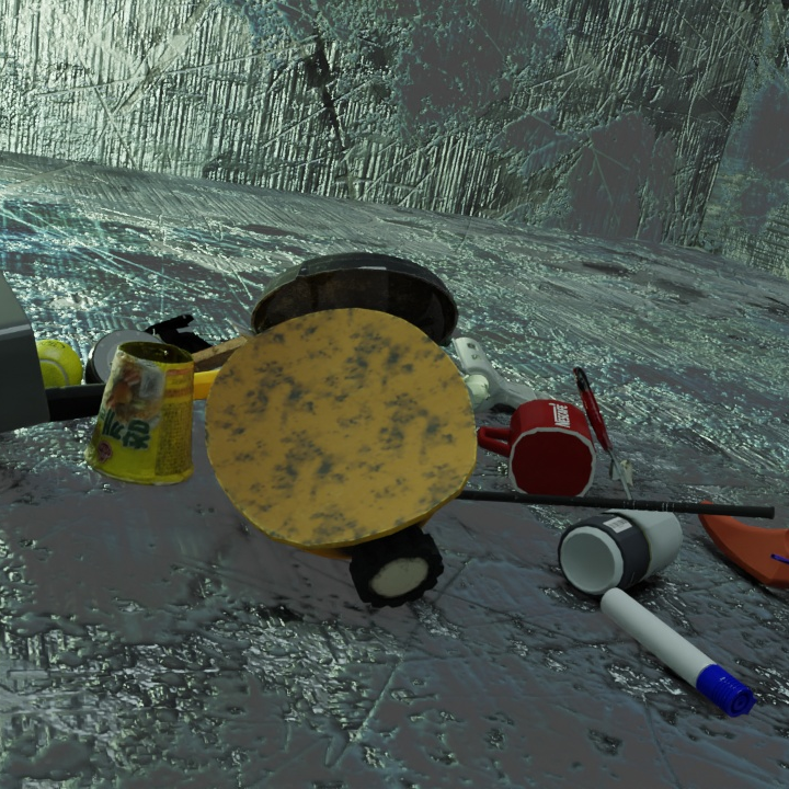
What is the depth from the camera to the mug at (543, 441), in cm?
102.9
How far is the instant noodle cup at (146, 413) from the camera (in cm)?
88.7
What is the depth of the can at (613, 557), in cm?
85.1
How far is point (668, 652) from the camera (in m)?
0.73
